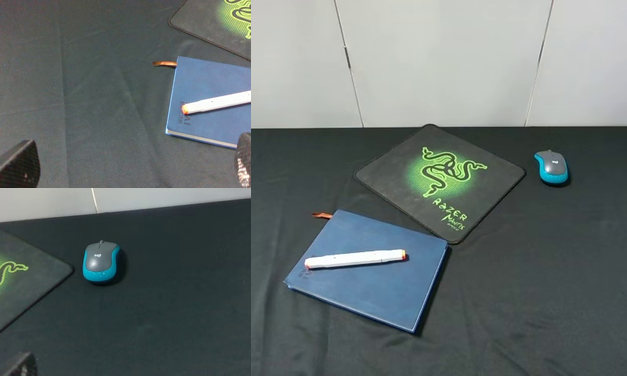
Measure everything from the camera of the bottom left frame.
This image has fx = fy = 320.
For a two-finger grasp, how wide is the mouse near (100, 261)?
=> 5.4 centimeters.
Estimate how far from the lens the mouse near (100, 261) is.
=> 49.6 centimeters.
